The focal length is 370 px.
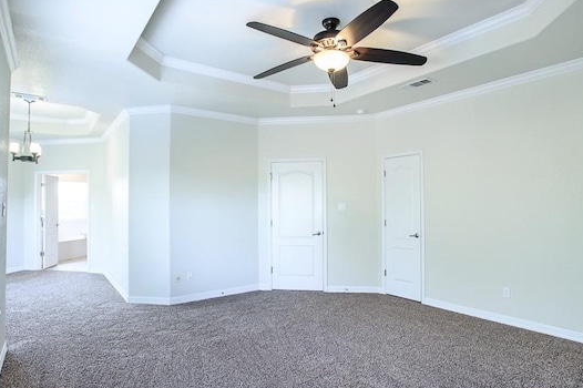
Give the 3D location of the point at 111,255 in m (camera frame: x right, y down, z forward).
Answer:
(-3.15, 1.08, 6.45)

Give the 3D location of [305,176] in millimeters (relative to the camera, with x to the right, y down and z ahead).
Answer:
(221, -269, 5773)

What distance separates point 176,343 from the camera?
360 centimetres

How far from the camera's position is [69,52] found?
3.38 metres

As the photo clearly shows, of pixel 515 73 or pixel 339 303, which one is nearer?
pixel 515 73

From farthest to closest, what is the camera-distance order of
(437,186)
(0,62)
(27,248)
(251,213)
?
(27,248), (251,213), (437,186), (0,62)

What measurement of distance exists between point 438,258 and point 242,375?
119 inches

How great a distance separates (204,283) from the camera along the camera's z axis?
17.4 ft

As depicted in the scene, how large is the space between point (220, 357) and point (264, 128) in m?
3.61

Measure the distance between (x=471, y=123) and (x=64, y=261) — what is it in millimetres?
9160

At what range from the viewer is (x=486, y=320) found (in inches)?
162

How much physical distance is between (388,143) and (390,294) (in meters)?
2.23

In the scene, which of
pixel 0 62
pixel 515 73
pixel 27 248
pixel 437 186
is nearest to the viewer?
pixel 0 62

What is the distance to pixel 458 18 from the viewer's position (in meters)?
3.24

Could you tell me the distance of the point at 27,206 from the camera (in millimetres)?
7723

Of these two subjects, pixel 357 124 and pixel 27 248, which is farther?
pixel 27 248

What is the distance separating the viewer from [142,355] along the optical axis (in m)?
3.33

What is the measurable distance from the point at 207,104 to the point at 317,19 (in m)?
2.23

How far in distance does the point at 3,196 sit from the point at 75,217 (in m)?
8.14

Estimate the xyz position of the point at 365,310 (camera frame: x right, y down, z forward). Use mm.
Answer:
(928, 1471, 4568)

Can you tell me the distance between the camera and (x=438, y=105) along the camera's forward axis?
4.75m

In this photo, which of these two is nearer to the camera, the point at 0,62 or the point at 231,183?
the point at 0,62

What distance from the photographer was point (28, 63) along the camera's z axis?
364 centimetres
